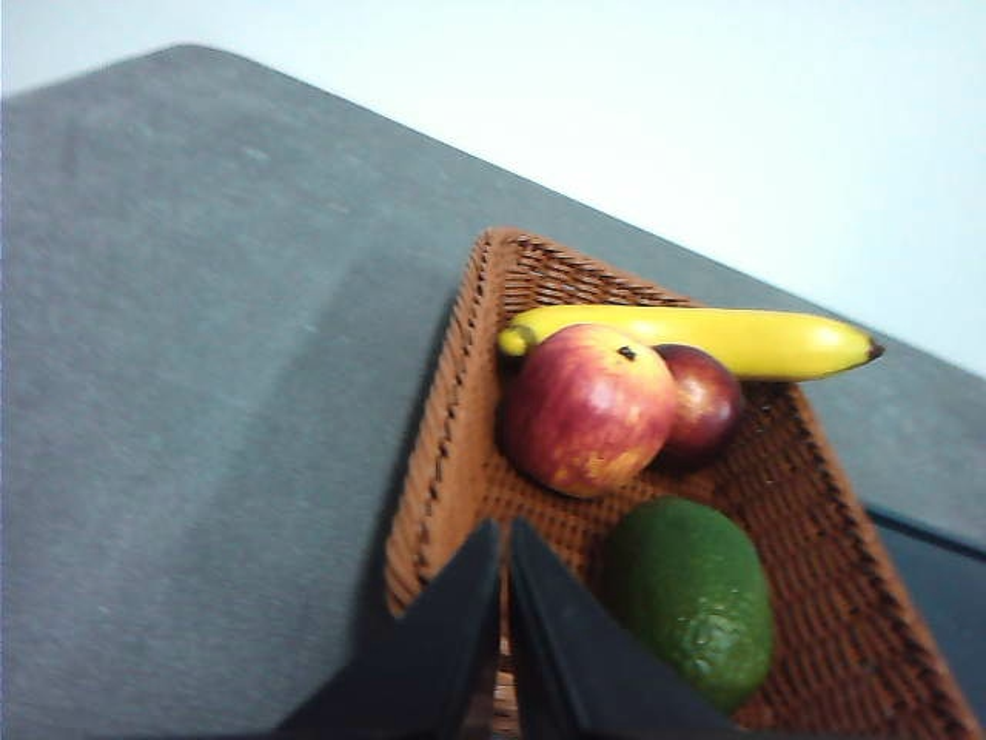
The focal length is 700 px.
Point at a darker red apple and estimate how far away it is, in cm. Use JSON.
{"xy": [701, 403], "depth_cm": 32.6}
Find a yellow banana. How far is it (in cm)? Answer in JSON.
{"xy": [692, 339], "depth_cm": 37.0}
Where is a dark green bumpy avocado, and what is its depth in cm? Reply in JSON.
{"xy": [686, 598], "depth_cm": 22.5}
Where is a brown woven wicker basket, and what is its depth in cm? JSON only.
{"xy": [447, 449], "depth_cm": 22.3}
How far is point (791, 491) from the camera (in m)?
0.334
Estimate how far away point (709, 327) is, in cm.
37.5
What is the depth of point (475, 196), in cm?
60.8
